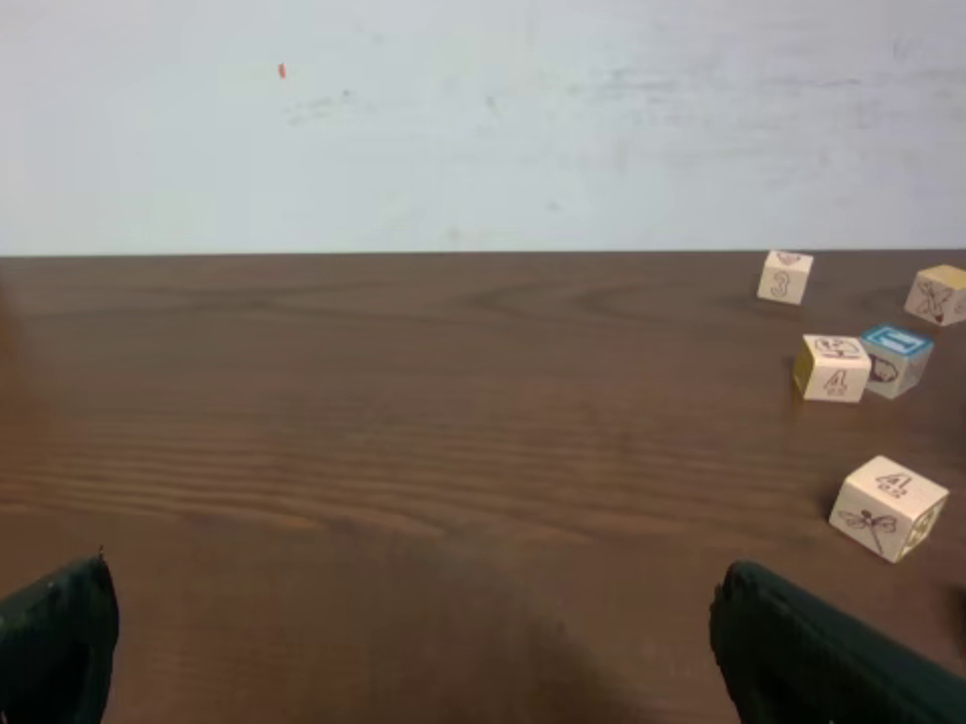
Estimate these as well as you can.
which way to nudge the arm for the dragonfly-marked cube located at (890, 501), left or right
right
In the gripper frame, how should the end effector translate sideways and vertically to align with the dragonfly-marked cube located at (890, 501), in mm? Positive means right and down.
207, 105
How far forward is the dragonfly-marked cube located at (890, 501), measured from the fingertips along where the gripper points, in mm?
156
